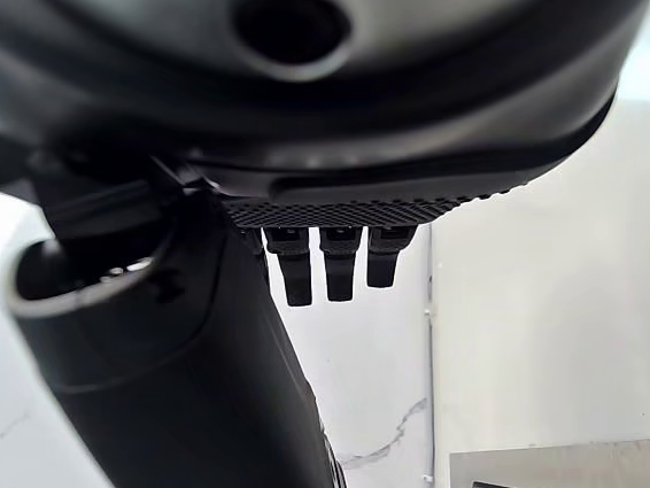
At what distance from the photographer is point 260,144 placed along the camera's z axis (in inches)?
2.15

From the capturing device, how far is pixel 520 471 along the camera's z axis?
0.171 metres

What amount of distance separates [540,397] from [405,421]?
19.3 cm

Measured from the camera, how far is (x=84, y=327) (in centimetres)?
4.8

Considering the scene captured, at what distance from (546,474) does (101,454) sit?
0.617 feet

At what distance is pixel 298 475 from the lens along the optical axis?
6.8cm

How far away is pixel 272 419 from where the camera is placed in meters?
0.063

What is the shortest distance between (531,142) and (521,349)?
1.137ft

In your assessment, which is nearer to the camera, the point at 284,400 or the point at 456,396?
the point at 284,400

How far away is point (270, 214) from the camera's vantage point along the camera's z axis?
0.080 metres

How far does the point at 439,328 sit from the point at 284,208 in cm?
45.3

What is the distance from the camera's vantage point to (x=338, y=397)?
473 mm

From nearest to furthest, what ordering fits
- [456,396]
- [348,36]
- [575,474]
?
[348,36]
[575,474]
[456,396]

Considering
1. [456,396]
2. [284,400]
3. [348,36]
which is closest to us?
[348,36]

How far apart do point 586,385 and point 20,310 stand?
0.332 metres

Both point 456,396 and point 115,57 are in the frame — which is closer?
point 115,57

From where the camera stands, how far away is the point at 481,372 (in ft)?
1.341

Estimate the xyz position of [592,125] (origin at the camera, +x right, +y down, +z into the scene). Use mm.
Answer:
(48, -21, 63)

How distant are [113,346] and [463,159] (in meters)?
0.062

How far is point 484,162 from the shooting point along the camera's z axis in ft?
0.205

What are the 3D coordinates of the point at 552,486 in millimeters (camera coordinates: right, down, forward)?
(103, 110, 149)

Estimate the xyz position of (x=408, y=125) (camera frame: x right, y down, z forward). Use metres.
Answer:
(0.013, -0.018, 0.054)
